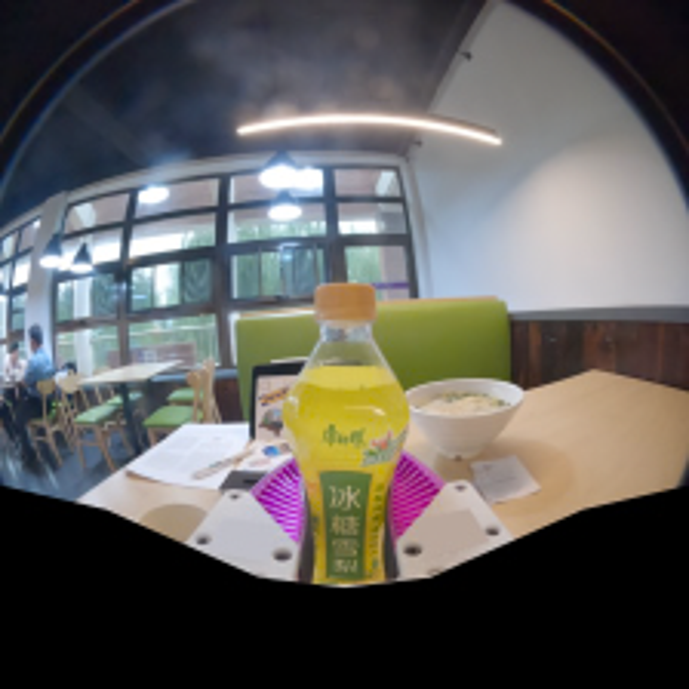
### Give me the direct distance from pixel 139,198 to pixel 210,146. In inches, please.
47.2 in

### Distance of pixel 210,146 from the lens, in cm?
212.2 cm

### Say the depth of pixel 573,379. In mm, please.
593 mm

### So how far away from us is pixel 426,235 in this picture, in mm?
2769 mm

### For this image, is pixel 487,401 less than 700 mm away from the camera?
yep

